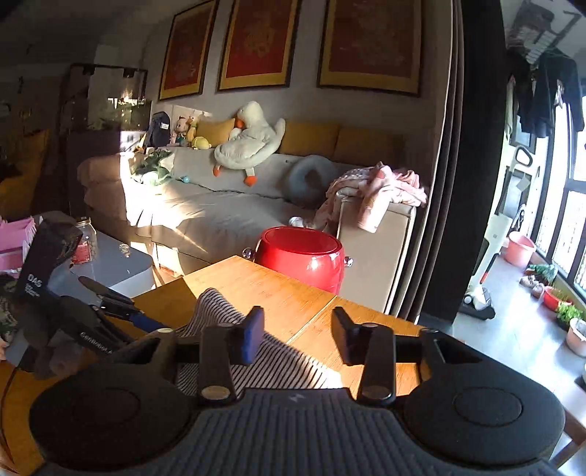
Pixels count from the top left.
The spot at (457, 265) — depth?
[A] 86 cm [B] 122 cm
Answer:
B
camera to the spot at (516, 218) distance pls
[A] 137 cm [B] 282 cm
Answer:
B
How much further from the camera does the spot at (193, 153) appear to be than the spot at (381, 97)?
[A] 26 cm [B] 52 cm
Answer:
B
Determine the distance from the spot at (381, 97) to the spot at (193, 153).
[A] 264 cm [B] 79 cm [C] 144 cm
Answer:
C
